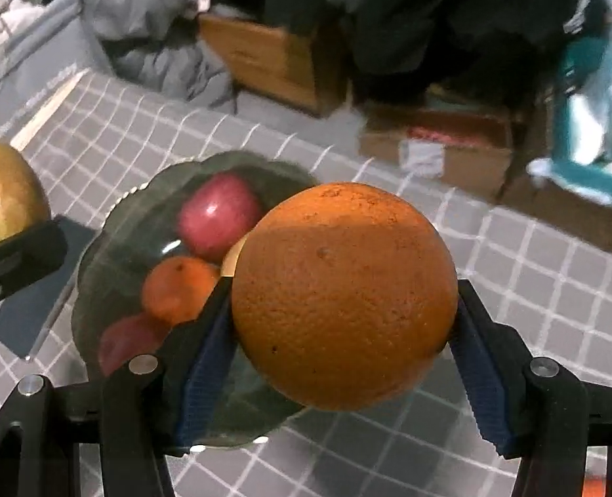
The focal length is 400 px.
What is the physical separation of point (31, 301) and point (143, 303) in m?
0.168

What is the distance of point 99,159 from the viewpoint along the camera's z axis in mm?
432

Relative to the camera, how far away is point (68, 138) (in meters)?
0.449

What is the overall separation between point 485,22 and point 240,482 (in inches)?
23.83

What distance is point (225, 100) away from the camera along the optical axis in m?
0.923

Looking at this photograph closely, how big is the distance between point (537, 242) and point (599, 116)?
0.894ft

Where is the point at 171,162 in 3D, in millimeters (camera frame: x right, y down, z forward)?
(-145, -88, 411)

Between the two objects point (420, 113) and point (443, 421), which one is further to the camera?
point (420, 113)

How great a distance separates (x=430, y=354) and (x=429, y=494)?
0.677 feet

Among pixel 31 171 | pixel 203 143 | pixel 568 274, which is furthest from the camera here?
pixel 203 143

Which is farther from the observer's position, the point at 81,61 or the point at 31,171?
the point at 81,61

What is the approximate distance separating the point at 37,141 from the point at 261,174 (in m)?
0.356

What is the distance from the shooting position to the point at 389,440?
9.76 inches

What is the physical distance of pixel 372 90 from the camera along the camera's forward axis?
74.2cm

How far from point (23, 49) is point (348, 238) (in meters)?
0.580

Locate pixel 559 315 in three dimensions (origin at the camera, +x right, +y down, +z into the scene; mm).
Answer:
(201, 61, 277)

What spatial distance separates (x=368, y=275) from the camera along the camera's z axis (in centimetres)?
8.8

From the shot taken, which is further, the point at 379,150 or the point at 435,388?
the point at 379,150

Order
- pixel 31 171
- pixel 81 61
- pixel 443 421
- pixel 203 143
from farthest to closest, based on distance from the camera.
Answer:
pixel 81 61
pixel 203 143
pixel 443 421
pixel 31 171

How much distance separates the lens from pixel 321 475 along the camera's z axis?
24.8 centimetres

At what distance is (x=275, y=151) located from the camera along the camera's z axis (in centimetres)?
38.2

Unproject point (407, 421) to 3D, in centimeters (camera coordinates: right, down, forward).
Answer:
(6.5, 12.0, 25.2)

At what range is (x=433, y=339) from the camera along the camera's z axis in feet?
0.301
